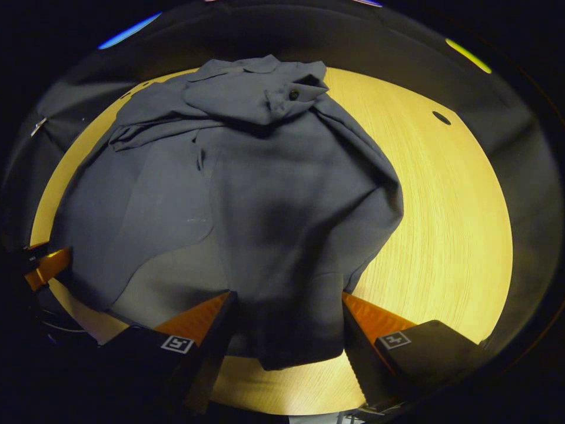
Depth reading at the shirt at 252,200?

It's roughly 17.1 centimeters from the lens.

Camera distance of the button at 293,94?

The camera is 16.8 centimeters from the button at 293,94.

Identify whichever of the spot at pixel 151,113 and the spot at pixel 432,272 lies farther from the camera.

It's the spot at pixel 151,113.

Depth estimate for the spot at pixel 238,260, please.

The depth is 14.7 centimeters.

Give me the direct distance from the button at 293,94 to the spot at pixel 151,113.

Around 20.6 centimeters, point to point.

